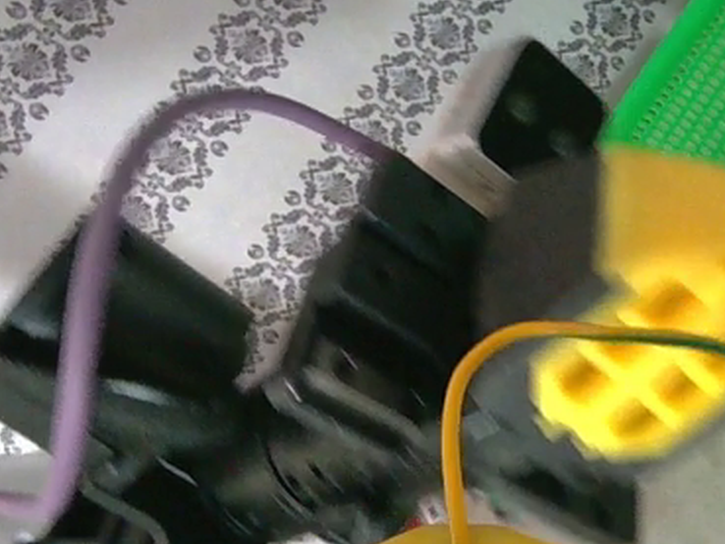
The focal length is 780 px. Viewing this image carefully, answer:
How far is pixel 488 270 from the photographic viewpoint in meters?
0.173

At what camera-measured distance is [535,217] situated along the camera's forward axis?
0.165 metres

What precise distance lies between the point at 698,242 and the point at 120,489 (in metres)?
0.188

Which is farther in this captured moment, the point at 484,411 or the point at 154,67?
the point at 154,67

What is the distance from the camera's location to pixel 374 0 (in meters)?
0.711

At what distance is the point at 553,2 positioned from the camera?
74.1 cm

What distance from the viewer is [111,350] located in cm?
21.1

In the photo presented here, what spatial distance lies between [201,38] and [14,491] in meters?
0.490

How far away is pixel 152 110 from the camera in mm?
693

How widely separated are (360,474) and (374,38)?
0.582m

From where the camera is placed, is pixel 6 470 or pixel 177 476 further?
pixel 6 470

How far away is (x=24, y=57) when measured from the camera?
66.9 cm

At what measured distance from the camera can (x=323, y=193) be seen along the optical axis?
0.728 m

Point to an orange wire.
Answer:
(456, 444)

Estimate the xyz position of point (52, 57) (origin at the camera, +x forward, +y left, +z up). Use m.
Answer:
(0.673, 0.256, 0.178)

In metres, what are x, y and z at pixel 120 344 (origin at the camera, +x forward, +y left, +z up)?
(0.212, 0.063, -0.019)

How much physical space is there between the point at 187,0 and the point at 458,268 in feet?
1.885

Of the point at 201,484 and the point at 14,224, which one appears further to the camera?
the point at 14,224
